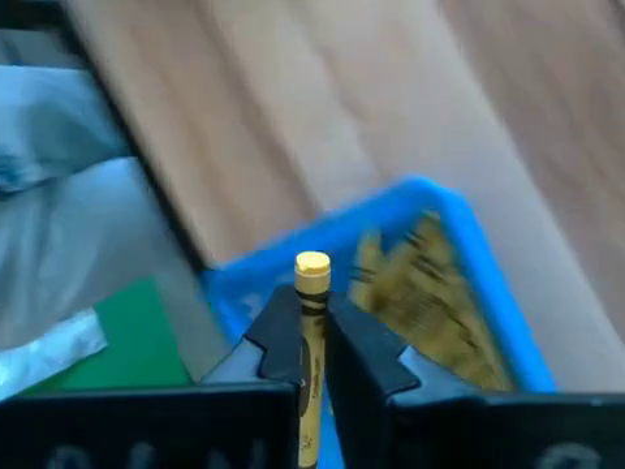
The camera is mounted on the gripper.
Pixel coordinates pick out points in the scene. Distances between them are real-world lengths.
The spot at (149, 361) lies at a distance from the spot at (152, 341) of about 3.3 inches.
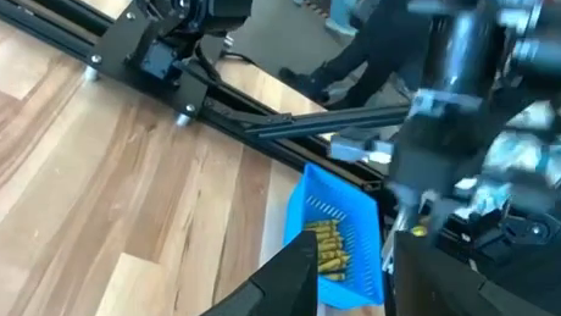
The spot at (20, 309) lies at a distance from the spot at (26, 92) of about 8.4 inches.
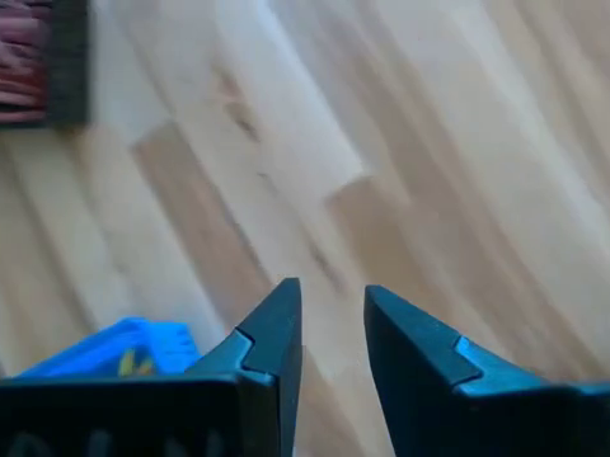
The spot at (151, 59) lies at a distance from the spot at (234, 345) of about 10.6 inches.
